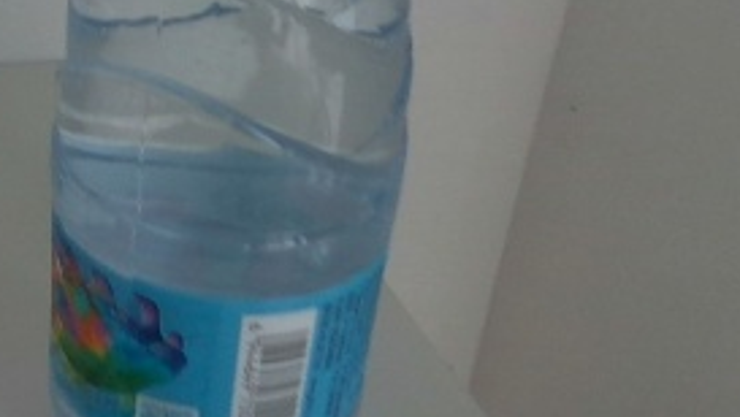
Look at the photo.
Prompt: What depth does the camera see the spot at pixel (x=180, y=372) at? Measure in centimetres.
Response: Estimated at 21.4cm.

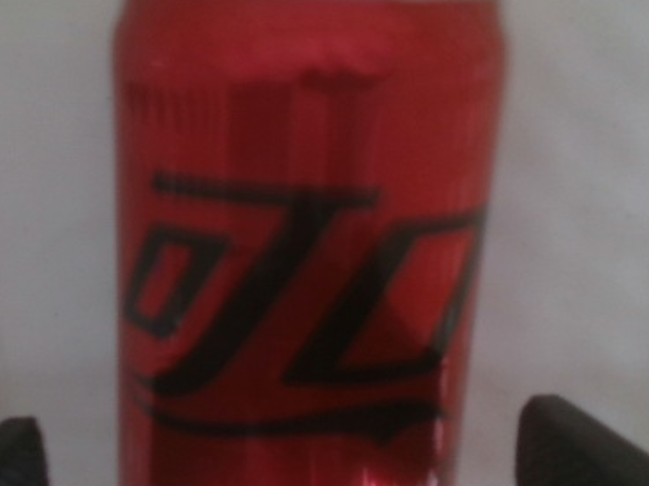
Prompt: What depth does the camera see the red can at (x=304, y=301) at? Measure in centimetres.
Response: Estimated at 14.2cm.

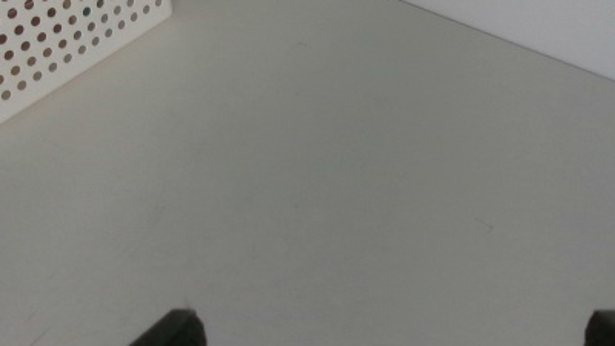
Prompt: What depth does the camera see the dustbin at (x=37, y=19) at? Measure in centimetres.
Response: Estimated at 59.6cm.

